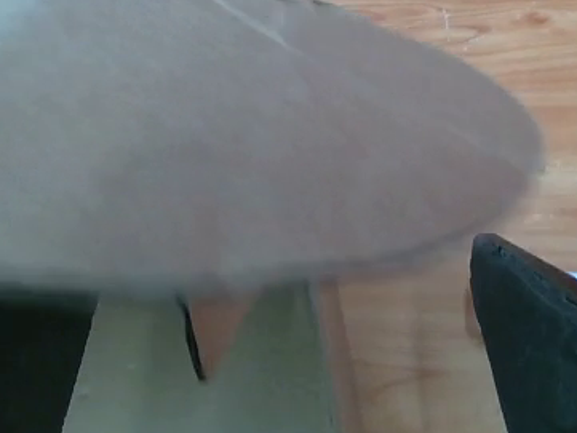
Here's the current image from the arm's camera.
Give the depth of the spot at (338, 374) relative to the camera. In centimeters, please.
Around 26.7 centimeters

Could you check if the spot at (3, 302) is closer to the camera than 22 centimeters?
Yep

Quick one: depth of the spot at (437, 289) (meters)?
Around 0.272 meters

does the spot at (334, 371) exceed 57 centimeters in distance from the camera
Nope

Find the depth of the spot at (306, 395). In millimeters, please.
Around 266 millimeters

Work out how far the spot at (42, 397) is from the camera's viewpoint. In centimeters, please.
Around 11.9 centimeters

